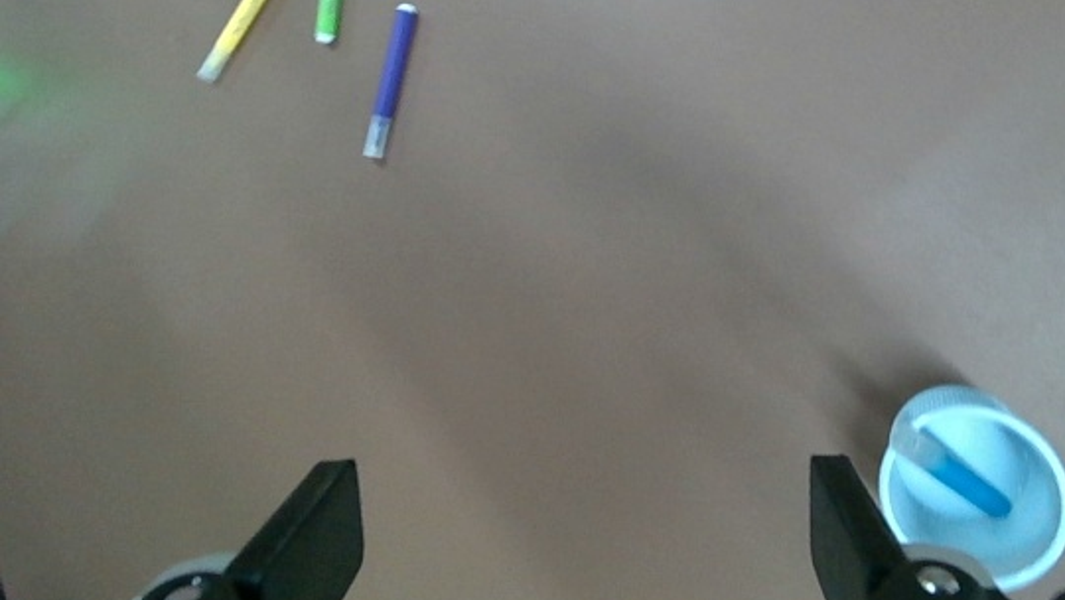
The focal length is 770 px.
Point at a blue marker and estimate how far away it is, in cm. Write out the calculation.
Location: (405, 14)
Opposite edges: (372, 158), (409, 5)
Span in pixels = sqrt((409 - 372)^2 + (158 - 5)^2) = 157 px
Physical span: about 13.3 cm
Distance from the camera = focal length * physical span / span in pixels = 770 * 13.3 / 157 = 65.2 cm
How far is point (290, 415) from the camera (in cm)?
65.4
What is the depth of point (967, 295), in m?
0.479
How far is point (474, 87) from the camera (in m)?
0.622
